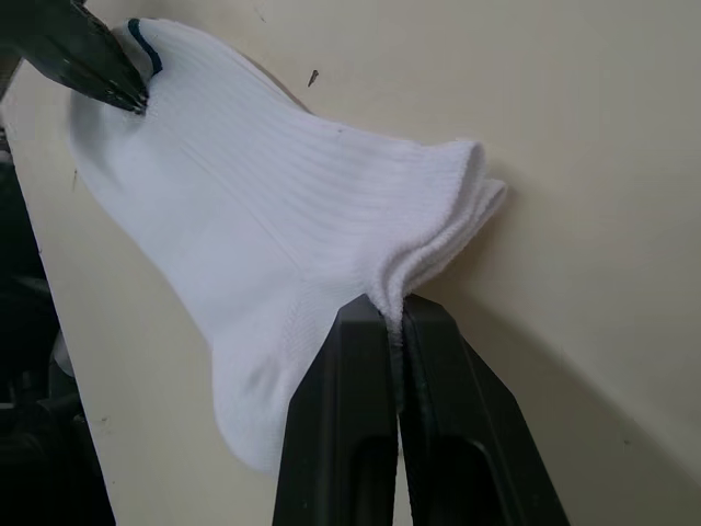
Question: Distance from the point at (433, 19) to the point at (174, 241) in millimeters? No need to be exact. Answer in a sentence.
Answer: Measured in 3D, the distance from the point at (174, 241) to the point at (433, 19) is 123 millimeters.

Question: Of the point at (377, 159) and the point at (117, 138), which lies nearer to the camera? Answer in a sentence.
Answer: Between the point at (377, 159) and the point at (117, 138), the one closer to the camera is the point at (377, 159).

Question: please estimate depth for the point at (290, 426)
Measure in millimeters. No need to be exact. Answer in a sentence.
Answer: The point at (290, 426) lies at roughly 62 millimeters from the camera.

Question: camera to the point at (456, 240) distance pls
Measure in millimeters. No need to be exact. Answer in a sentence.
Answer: The range from the camera to the point at (456, 240) is 91 millimeters.

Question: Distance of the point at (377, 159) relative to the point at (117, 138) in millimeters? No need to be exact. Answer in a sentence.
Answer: distance from the point at (117, 138) to the point at (377, 159) is roughly 156 millimeters

